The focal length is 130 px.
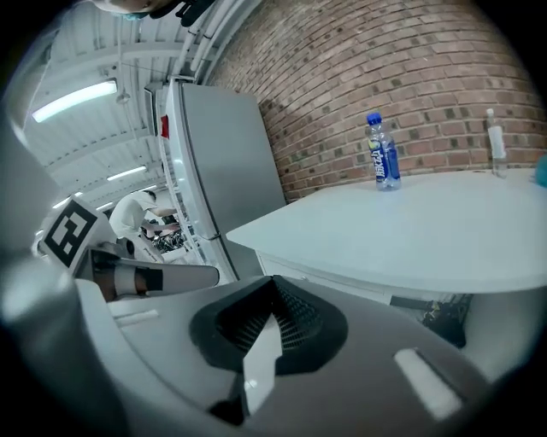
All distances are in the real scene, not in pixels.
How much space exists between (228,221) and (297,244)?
0.489 metres

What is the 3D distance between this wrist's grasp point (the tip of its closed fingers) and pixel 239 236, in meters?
0.191

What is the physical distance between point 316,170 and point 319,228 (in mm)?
588

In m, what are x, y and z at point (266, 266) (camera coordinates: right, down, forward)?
(-0.021, 0.143, 0.344)

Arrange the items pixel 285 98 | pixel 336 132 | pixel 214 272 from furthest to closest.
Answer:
pixel 285 98 > pixel 336 132 > pixel 214 272

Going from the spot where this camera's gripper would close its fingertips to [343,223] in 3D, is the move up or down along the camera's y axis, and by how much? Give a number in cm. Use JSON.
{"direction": "up", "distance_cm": 4.0}

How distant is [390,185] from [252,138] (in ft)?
2.336

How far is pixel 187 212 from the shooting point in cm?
78.8

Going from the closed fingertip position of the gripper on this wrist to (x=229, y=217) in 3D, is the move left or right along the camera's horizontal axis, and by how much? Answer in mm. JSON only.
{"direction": "left", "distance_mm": 205}

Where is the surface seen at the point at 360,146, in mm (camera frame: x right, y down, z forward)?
(397, -316, 492)

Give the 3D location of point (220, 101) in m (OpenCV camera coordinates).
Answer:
(-0.297, -0.630, 0.550)

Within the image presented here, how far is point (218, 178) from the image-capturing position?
56.6 cm

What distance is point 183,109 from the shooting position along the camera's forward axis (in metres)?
0.431

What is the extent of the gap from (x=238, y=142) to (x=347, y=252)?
71.8cm

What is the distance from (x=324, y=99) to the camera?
0.504m

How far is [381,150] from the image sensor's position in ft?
0.818

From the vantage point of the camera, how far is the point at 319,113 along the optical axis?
558 mm

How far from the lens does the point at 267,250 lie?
188 mm

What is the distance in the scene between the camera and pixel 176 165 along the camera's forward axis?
60.6 centimetres

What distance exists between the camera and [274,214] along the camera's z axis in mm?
403

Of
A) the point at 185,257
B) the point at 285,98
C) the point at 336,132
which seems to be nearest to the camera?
the point at 336,132

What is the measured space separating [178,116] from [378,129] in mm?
754

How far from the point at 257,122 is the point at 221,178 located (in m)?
0.466

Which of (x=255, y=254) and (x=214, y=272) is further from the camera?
(x=255, y=254)

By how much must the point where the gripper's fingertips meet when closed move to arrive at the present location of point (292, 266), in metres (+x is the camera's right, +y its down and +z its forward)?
(0.046, 0.054, 0.150)

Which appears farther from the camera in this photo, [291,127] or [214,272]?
[291,127]
